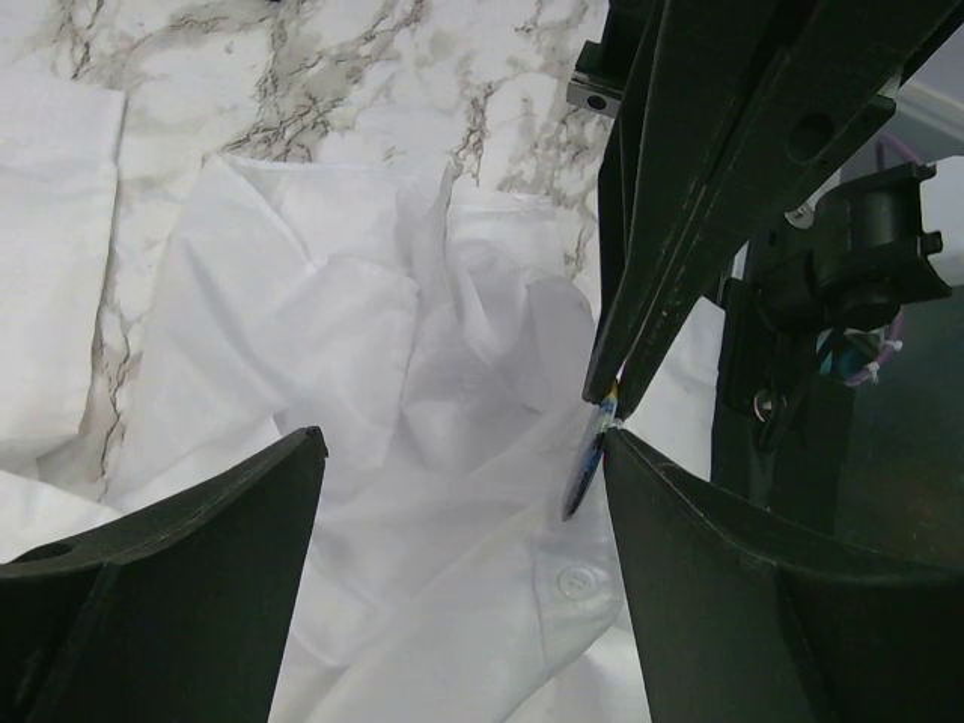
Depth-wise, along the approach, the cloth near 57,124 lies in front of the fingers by 29 cm.
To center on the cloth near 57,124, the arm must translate left.
